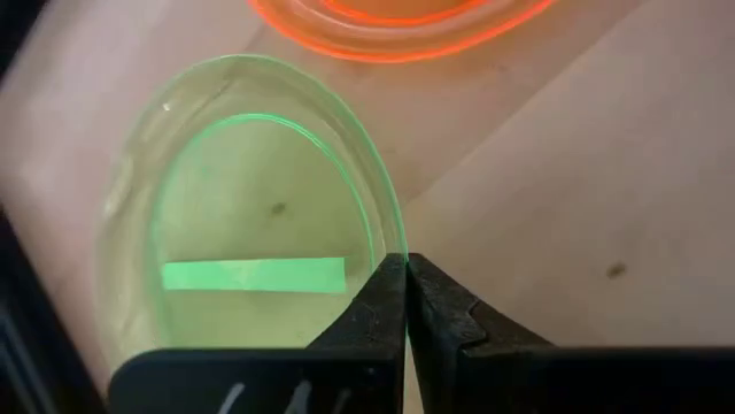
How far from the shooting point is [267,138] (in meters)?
0.153

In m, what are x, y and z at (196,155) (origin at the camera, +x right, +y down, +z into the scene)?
(-0.078, -0.024, 0.166)

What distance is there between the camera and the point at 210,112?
162 millimetres

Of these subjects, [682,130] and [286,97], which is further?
[286,97]

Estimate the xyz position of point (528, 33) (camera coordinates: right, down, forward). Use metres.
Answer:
(0.052, -0.058, 0.122)

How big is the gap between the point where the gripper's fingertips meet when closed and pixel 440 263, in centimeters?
2.9

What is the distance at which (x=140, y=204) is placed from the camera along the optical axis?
0.592ft

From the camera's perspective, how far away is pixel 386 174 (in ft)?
0.456

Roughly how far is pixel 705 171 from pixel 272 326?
15.8 centimetres

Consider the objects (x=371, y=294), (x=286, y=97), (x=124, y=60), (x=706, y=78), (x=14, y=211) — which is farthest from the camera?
(x=14, y=211)

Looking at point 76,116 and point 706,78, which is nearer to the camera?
point 706,78

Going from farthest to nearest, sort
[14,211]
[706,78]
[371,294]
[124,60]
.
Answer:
[14,211], [124,60], [706,78], [371,294]

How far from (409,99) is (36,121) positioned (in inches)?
8.64

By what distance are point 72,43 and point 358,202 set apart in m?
0.189

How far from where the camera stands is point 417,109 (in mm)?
136

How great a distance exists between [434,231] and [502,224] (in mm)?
24

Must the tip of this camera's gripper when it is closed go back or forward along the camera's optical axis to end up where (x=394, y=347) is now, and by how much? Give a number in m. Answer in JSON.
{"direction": "back", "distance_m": 0.052}

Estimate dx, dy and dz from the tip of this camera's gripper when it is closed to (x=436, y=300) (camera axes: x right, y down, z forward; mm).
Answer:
(3, -1, -34)

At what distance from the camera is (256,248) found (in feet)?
0.512

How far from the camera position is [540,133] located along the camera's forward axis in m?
0.122

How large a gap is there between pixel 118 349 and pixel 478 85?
21.1 centimetres

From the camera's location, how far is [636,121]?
112 mm

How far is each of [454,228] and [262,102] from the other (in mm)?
92

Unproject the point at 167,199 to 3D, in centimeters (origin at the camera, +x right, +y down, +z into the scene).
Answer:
(-9.6, -0.5, 17.4)

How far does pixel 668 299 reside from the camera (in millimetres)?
111

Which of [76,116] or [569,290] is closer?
[569,290]

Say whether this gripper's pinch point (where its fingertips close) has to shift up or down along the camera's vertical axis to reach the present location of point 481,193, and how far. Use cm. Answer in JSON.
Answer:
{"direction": "up", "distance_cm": 2.5}
